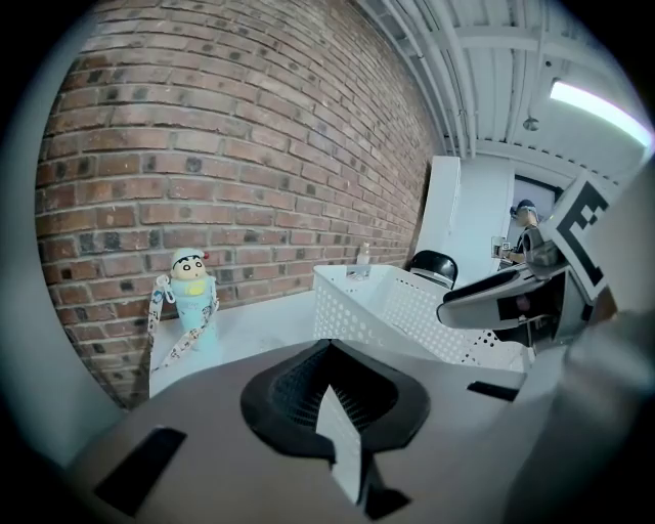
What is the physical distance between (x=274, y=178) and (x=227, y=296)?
0.385 meters

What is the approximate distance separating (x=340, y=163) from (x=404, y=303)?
1.847 ft

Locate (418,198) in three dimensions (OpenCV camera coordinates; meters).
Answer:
(0.859, -0.635, 1.264)

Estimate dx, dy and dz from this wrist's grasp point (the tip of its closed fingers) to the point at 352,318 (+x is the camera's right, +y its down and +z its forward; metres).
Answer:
(0.027, 0.018, 0.089)

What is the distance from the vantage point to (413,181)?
3.620 feet

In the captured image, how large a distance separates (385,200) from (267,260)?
0.769 metres

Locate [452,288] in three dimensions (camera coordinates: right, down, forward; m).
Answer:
(1.125, 0.201, 1.150)

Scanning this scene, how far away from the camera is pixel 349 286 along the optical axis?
35.2 cm

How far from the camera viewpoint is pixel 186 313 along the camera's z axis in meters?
0.229

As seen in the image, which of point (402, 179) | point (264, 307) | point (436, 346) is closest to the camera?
point (436, 346)

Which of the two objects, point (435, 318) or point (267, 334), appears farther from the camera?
point (267, 334)

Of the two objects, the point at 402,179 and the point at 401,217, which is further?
the point at 401,217

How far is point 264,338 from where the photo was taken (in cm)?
35.8

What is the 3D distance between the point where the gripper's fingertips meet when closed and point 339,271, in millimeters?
220

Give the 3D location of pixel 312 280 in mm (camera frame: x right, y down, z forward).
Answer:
(-59, 67, 661)

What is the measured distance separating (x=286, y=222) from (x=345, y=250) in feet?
1.156

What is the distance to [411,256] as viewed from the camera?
5.243 ft

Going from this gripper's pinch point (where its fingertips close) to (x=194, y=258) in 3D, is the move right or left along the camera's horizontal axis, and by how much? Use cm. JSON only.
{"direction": "left", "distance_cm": 25.4}

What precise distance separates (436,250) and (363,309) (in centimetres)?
148.4

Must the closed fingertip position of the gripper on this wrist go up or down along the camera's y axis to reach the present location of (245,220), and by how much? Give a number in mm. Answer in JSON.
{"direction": "up", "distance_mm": 181}

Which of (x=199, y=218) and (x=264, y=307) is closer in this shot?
(x=199, y=218)

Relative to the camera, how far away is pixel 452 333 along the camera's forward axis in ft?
0.873

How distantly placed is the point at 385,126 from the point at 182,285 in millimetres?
1094

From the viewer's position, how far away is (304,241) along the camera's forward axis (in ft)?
1.864

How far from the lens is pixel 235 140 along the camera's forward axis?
0.995 feet

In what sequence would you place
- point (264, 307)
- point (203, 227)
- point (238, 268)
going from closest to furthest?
1. point (203, 227)
2. point (238, 268)
3. point (264, 307)

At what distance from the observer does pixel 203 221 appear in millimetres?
325
